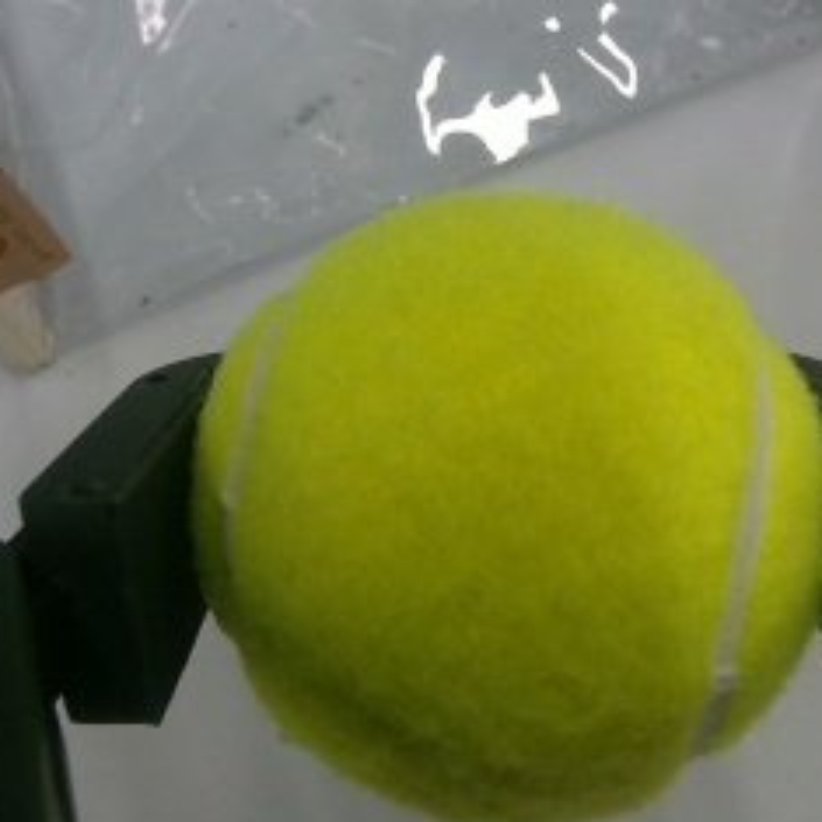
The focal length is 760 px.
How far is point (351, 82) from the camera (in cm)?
19.1
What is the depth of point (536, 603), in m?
0.064
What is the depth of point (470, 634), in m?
0.064
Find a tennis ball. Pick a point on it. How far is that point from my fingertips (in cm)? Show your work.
Where the fingertips would meet: at (496, 463), depth ≈ 11.2 cm
Tennis ball: at (512, 505), depth ≈ 6.6 cm
Ahead = object depth - fingertip depth = 6.6 - 11.2 = -4.6 cm
Right of the fingertips ≈ -0.2 cm
Down from the fingertips ≈ 0.1 cm
Straight-line distance = sqrt(ahead^2 + right^2 + down^2) = sqrt((-4.6)^2 + (-0.2)^2 + 0.1^2) = 4.6 cm
